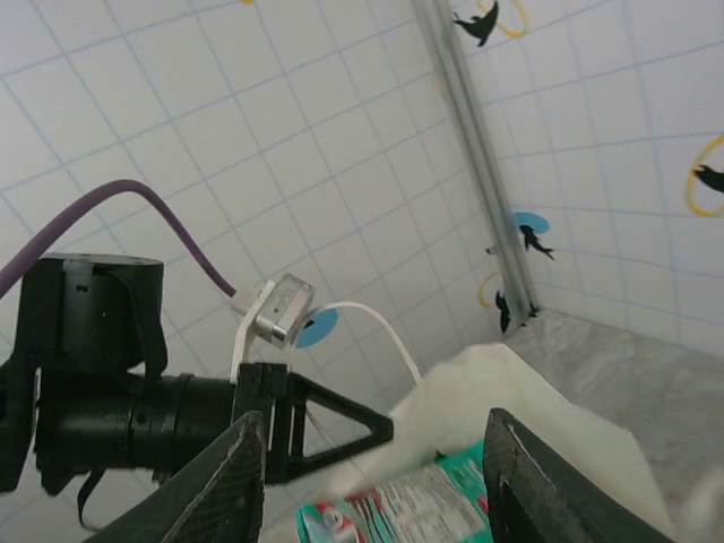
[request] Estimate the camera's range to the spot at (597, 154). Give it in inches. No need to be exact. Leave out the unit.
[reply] 23
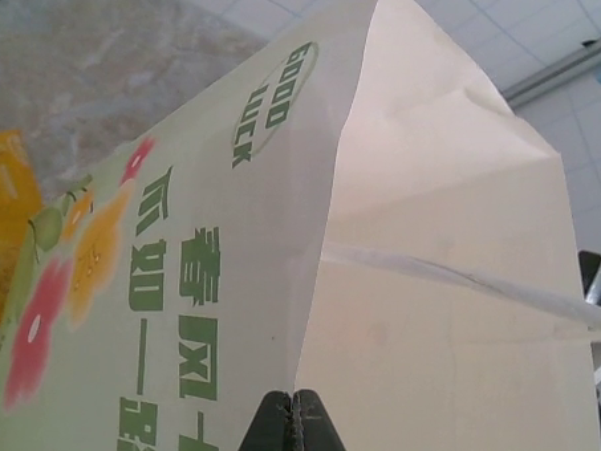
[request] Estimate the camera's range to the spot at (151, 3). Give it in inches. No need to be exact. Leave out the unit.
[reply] 22
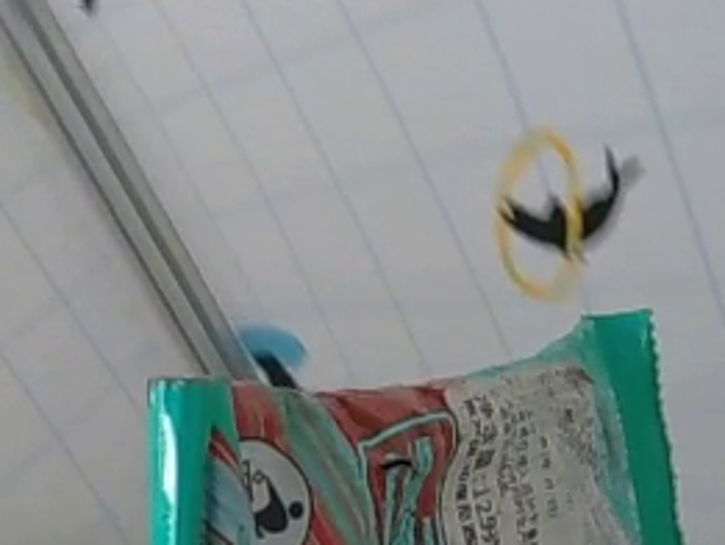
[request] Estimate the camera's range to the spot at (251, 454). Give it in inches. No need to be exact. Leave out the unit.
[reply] 4
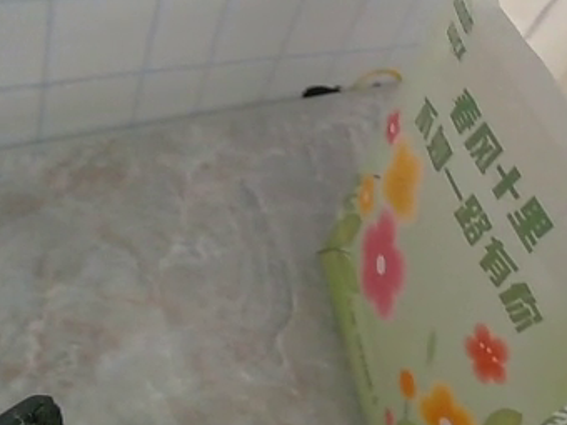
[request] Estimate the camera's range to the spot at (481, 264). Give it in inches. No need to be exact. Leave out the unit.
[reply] 12
